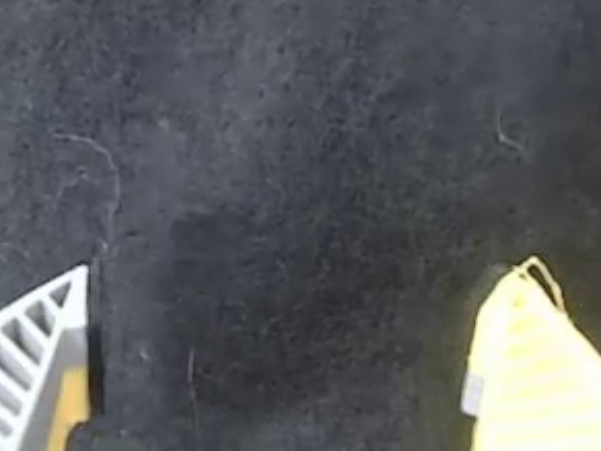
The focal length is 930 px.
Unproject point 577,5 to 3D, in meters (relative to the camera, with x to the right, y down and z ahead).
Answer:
(0.038, -0.031, 0.136)

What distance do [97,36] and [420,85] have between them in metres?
0.050

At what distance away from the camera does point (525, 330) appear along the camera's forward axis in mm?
123

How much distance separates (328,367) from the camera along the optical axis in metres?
0.142

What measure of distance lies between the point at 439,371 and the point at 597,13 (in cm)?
5.5

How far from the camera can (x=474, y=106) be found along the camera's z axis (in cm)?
13.8

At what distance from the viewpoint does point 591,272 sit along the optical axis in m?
0.138

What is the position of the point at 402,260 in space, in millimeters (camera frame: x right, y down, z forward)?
(15, 5, 140)

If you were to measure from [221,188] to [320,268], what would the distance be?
1.9 centimetres

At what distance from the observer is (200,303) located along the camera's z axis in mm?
143

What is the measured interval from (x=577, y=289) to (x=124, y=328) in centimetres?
6.6

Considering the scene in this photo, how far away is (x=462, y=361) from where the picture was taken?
0.140m

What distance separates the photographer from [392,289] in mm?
141

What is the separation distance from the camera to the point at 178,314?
0.143m

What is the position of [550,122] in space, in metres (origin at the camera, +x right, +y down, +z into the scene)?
(0.035, -0.015, 0.137)

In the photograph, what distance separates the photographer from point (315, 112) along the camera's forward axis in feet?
0.458
